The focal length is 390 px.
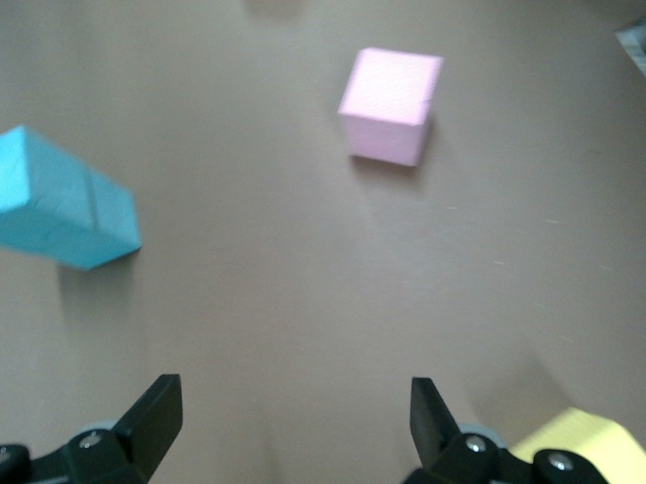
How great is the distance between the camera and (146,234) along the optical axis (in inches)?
14.64

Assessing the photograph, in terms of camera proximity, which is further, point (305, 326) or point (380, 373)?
point (305, 326)

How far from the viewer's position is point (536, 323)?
0.286m

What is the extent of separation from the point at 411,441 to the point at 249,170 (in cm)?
26.6

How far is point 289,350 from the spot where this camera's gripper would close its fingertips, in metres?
0.155

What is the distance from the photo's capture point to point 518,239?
306 millimetres

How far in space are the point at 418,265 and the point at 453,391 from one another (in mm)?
98

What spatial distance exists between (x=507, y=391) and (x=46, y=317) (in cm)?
40.6

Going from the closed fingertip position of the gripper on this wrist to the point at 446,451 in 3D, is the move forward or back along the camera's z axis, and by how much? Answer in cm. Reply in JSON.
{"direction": "back", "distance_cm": 6.2}

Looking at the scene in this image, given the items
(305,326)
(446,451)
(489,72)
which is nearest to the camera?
(446,451)

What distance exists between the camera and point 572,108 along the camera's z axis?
32.7cm

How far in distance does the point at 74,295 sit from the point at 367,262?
0.917 ft

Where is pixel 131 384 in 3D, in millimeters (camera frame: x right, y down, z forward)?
(-166, 121, 332)

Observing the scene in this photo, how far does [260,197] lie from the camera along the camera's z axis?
14.19 inches

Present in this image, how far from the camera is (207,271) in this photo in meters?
0.349

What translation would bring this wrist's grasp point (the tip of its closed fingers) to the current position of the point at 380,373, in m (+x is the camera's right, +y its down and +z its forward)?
(0.052, 0.039, 0.133)

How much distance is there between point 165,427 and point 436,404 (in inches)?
3.65

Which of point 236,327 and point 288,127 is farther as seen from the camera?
point 288,127

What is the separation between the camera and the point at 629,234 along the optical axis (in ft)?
0.956

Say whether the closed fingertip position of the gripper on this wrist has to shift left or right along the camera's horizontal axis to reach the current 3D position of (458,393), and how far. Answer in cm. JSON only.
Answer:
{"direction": "right", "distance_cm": 10.8}

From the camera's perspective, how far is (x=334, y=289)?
1.059 feet

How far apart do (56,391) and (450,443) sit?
1.210 ft

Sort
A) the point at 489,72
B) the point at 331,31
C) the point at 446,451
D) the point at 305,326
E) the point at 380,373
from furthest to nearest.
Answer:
the point at 331,31, the point at 489,72, the point at 305,326, the point at 380,373, the point at 446,451

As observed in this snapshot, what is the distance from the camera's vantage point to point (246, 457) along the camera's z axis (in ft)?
0.978

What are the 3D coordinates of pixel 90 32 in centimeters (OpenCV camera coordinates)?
(-28.2, -25.3, 46.4)

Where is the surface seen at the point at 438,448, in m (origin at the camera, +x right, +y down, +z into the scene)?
(0.033, 0.060, 0.113)

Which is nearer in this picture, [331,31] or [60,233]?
[60,233]
